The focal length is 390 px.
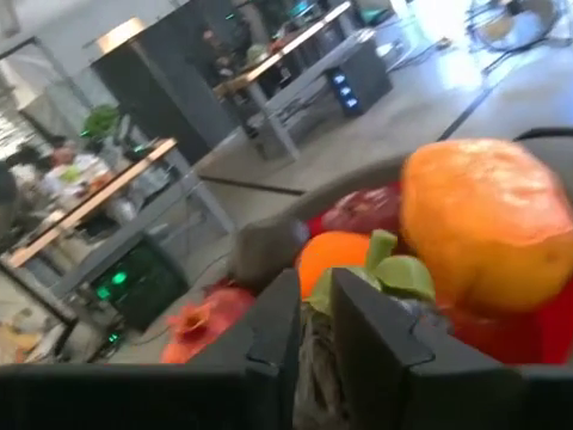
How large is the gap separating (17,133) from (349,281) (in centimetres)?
456.6

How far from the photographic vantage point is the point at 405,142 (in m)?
2.691

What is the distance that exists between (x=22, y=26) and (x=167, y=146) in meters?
2.282

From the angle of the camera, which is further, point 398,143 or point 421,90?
point 421,90

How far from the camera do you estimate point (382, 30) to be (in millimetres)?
4186

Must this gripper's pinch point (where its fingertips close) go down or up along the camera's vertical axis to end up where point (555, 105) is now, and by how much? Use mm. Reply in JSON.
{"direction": "up", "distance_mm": 613}

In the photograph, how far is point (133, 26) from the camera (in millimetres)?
3931

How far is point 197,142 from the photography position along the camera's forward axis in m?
4.322

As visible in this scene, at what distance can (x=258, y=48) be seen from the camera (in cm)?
345.8

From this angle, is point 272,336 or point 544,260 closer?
point 272,336

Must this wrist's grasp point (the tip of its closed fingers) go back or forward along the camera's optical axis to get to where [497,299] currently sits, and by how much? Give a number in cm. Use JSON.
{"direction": "forward", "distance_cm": 2.1}

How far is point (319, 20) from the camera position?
3.430m

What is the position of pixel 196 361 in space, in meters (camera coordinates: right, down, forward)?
(-0.014, 0.022, 0.058)

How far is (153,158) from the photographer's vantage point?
106.48 inches

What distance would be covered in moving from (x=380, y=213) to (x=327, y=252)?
0.047 metres

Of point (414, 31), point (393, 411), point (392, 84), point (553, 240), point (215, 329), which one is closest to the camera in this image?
point (393, 411)

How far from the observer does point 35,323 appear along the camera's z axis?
288.8cm

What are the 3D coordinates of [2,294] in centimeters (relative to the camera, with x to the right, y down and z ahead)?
(-211.7, 59.2, 284.7)

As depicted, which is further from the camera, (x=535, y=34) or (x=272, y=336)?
(x=535, y=34)

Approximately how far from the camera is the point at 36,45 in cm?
366.8

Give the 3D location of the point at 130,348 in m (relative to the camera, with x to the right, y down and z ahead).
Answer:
(-1.032, 0.882, 2.538)

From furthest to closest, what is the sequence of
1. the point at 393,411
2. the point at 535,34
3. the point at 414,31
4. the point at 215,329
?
the point at 414,31 → the point at 535,34 → the point at 215,329 → the point at 393,411

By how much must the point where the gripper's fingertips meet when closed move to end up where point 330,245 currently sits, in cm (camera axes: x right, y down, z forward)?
(0.9, -0.7, 5.9)

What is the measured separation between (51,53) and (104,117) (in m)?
1.488

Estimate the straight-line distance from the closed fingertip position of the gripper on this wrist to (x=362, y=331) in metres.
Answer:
0.033

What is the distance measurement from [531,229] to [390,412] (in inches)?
3.49

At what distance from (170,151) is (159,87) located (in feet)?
5.125
